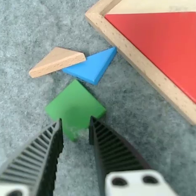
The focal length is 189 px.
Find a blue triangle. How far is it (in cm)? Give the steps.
Location: (92, 67)
Opposite edges: (88, 56), (99, 80)
Size in the image = √((99 − 88)² + (80 − 56)²) = 26 px
Real size ≈ 2.0 cm
Depth = focal length × real size ÷ size in the image = 189 × 2.0 ÷ 26 = 14.5 cm
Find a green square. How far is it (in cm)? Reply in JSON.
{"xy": [75, 107], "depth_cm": 13.5}
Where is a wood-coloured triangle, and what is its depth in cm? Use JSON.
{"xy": [57, 61], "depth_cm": 13.6}
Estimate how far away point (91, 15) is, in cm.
14.7
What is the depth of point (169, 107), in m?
0.13
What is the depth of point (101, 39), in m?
0.15
